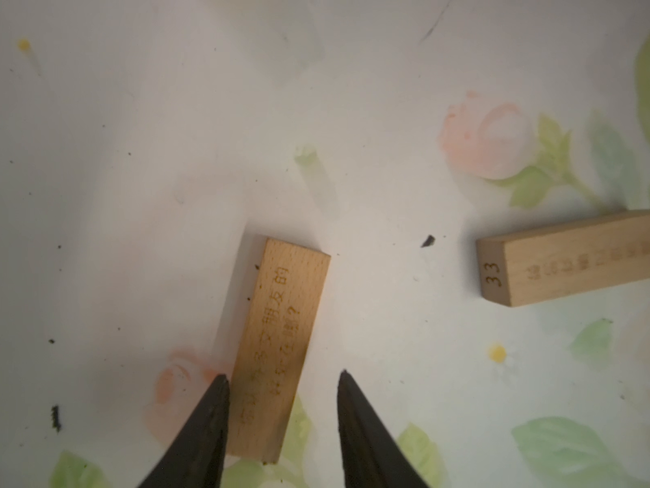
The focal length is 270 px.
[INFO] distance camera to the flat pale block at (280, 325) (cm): 10.0
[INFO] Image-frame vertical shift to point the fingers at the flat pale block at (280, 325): up
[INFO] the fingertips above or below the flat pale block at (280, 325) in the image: below
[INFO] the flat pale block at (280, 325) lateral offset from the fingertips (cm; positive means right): -0.2
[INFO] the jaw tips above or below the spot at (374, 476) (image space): above
